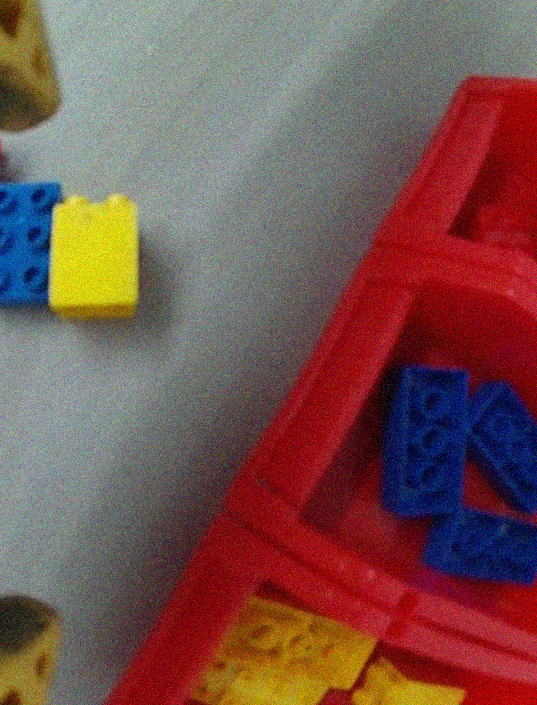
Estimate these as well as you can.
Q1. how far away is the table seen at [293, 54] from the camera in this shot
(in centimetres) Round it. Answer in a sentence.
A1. It's roughly 25 cm from the lens.

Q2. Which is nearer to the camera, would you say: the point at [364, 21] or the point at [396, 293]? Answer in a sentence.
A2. The nearer one is the point at [396, 293].

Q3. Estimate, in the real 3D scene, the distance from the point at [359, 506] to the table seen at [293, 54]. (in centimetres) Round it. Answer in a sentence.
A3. The distance is about 23 cm.

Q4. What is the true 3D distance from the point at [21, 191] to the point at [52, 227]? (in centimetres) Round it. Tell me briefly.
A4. 2 cm or so.

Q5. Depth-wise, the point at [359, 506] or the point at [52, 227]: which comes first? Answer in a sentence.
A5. The point at [52, 227] is closer to the camera.

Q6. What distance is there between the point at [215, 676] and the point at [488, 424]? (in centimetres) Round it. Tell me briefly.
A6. ~17 cm

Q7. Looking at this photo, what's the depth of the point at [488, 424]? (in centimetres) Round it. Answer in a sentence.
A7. Its depth is about 23 cm.

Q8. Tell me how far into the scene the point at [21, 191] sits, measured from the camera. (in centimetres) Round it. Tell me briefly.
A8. 19 cm.

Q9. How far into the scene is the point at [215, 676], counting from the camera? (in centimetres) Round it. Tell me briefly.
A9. 20 cm.

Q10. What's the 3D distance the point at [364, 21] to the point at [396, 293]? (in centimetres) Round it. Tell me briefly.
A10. About 18 cm.

